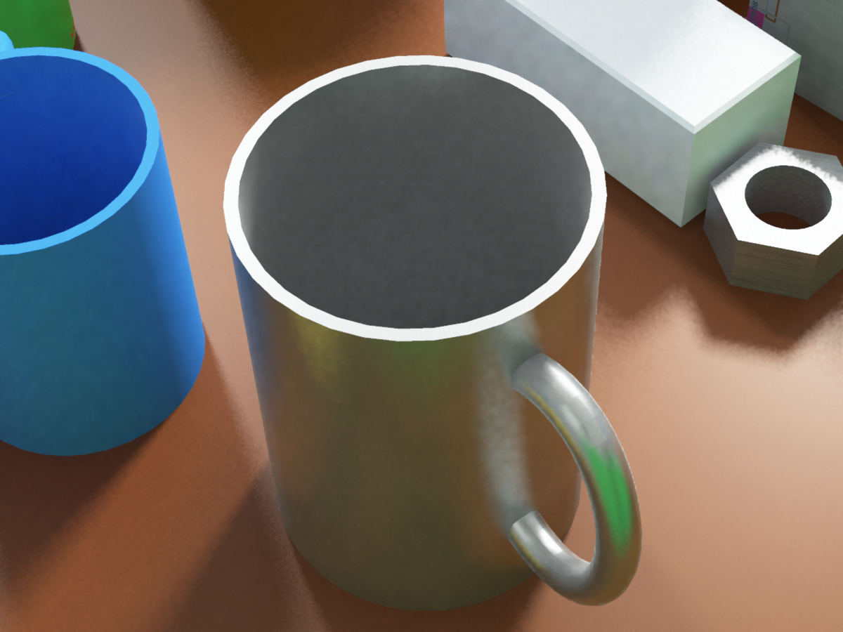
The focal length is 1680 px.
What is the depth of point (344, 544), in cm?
40.7
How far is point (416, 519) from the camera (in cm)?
38.7
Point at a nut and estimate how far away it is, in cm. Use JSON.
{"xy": [766, 246], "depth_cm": 46.6}
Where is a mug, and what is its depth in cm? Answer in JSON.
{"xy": [442, 411], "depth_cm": 35.3}
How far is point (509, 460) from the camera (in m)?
0.377
